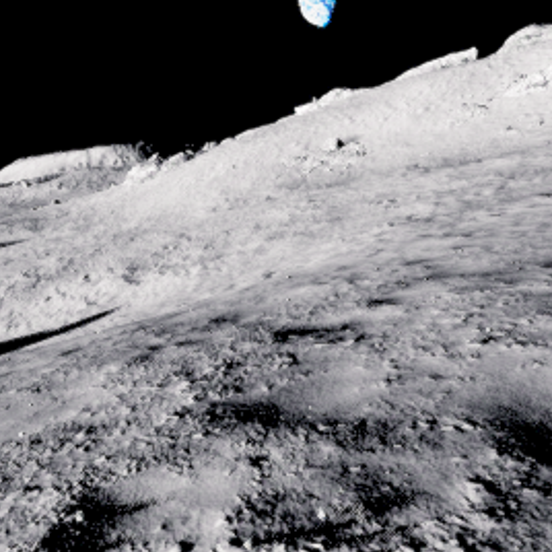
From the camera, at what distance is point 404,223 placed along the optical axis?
2560 centimetres

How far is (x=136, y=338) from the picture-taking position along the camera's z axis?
8.14 m

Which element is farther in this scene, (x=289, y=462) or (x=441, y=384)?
(x=441, y=384)

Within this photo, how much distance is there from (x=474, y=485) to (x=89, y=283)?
42.8 m

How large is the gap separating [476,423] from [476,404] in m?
0.24

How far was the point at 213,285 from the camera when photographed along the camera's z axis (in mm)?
29419

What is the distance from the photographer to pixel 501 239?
32.3 ft

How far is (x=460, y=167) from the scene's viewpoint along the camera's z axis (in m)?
43.9

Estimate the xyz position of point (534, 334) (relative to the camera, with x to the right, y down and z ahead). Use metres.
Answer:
(1.68, 0.37, 4.17)

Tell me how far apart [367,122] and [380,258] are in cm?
6018

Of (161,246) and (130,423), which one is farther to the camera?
(161,246)

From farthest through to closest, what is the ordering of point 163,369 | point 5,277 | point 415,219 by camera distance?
point 5,277 → point 415,219 → point 163,369

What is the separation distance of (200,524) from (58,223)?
84.2 metres

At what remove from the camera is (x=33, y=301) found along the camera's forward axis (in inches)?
1685

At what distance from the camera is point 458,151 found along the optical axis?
52739 mm

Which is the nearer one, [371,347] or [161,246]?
[371,347]

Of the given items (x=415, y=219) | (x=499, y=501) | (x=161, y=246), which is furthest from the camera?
(x=161, y=246)

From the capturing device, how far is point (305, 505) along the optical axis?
2.63 meters

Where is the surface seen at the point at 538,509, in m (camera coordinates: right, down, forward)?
(0.90, 0.79, 2.24)

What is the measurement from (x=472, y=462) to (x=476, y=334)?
1.91m

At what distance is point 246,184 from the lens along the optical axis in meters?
67.0

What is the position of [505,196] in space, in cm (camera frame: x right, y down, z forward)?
(860, -298, 2364)

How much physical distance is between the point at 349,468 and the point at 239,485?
473mm
